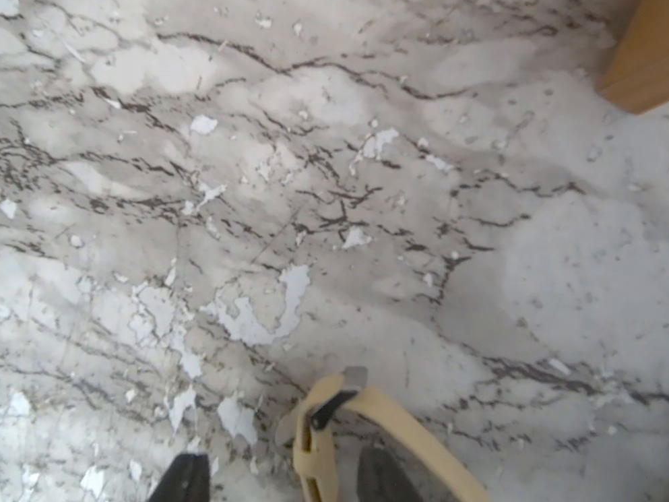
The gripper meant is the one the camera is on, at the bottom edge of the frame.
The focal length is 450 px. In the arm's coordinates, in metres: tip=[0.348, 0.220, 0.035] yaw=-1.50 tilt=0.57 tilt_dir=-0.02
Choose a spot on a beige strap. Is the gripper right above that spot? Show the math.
Beige strap: at (372, 405)
Where the gripper would land: (266, 440)
Offset right in the image ≈ 0.027 m
Offset up in the image ≈ 0.010 m
Image right, in the arm's axes = (cos(yaw), sin(yaw)) = (cos(-1.50), sin(-1.50)) = (0.071, -0.997)
Image up, in the arm's axes = (-sin(yaw), cos(yaw)) = (0.997, 0.071)
Move = offset right × image right + offset up × image up = 0.027 × (0.071, -0.997) + 0.010 × (0.997, 0.071) = (0.012, -0.026) m
Target = tip + move = (0.348, 0.220) + (0.012, -0.026) = (0.360, 0.194) m
Length of the move = √(0.012² + (-0.026)²) = 0.029 m
Lined up (within 0.02 m)? 0.029 ≥ 0.02, so no
